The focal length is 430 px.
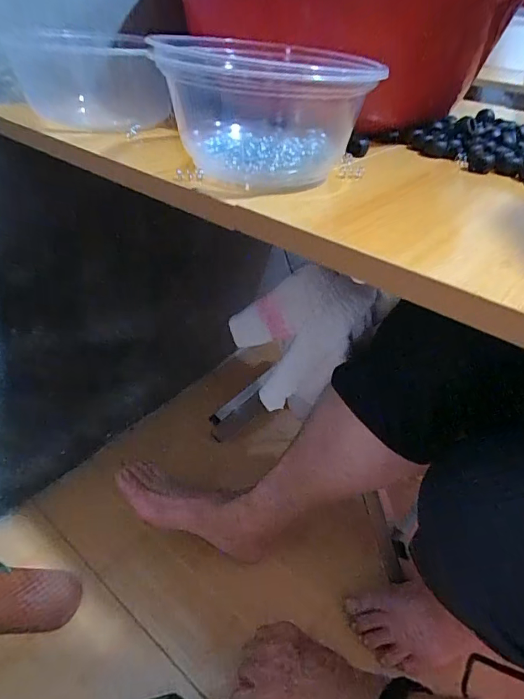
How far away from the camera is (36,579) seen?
0.52m

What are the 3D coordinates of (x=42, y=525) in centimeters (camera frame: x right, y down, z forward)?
(-31.2, 25.0, 60.6)

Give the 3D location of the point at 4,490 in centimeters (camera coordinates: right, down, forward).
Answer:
(-35.2, 19.2, 58.1)

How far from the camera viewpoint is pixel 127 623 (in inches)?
20.03

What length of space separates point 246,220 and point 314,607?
496 millimetres

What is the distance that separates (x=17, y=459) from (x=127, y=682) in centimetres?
30.8

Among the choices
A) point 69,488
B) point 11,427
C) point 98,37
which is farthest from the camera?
point 69,488

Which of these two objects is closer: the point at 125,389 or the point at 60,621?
the point at 60,621

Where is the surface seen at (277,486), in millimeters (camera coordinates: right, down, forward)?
(17, 158, 488)

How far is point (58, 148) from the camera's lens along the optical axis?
31.5cm

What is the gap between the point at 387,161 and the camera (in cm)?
33.0

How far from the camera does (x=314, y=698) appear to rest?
0.37 meters

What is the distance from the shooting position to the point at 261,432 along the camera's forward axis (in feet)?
2.45

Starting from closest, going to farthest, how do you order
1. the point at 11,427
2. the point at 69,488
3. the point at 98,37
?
the point at 98,37, the point at 11,427, the point at 69,488

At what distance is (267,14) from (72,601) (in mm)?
639

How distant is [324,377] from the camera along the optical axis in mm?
436

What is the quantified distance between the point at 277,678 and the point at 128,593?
228 millimetres

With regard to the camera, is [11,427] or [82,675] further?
[11,427]

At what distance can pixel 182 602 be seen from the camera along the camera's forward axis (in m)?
0.53

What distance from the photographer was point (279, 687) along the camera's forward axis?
0.39m

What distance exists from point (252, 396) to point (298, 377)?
25.4cm

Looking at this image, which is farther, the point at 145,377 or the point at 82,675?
the point at 145,377

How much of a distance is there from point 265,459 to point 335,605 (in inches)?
9.75
